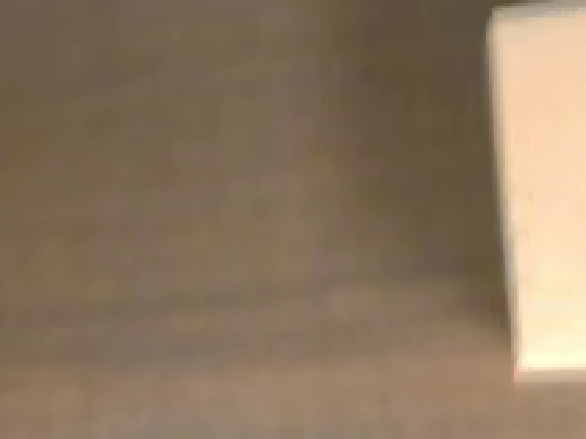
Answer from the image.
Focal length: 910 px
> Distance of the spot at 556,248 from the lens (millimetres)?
approx. 330 mm
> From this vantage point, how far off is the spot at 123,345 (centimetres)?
approx. 48.3 cm
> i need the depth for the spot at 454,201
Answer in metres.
approx. 0.446 m
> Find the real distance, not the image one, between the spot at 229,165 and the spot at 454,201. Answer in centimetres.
approx. 12.0 cm
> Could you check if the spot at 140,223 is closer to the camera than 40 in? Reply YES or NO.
YES
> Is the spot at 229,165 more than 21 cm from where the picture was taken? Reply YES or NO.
YES
